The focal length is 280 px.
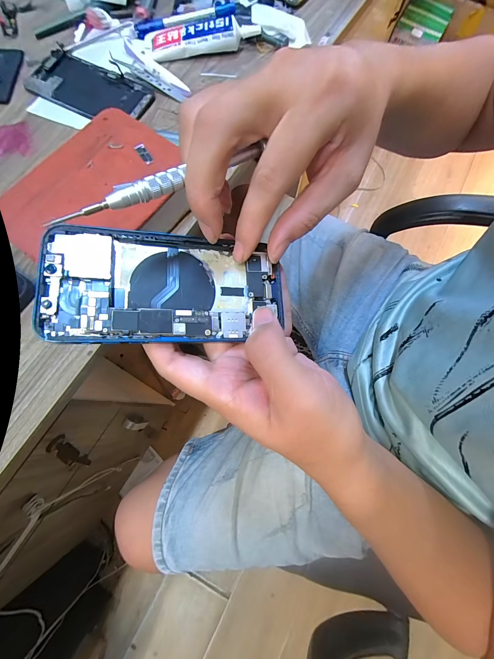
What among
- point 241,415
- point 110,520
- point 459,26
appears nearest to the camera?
point 241,415

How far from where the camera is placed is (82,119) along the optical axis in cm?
31.6

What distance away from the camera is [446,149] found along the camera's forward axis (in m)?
0.322

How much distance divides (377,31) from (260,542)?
1.467 metres

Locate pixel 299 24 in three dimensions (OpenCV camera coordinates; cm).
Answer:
(6.6, -38.1, 34.7)

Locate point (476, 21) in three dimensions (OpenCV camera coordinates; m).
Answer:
(0.883, -1.185, 1.069)

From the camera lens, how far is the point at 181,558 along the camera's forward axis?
0.349 metres

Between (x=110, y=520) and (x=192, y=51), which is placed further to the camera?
(x=110, y=520)

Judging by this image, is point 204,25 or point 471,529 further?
point 204,25

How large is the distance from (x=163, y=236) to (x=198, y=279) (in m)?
0.035

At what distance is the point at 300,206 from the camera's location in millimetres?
177

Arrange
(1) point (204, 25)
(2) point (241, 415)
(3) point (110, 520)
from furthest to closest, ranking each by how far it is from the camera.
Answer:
1. (3) point (110, 520)
2. (1) point (204, 25)
3. (2) point (241, 415)

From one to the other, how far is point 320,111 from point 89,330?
0.554 ft

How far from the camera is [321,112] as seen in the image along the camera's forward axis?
5.50 inches

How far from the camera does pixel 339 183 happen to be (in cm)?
17.3

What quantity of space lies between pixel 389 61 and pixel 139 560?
560 mm

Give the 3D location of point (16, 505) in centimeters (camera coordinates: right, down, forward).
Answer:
(-29.7, 22.6, 35.7)

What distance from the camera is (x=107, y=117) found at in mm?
267

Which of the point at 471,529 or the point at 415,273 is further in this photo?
the point at 415,273

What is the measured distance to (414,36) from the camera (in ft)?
3.401

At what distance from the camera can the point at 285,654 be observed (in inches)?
30.36

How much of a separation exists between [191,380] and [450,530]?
24.8 centimetres

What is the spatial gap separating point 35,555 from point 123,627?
497 millimetres
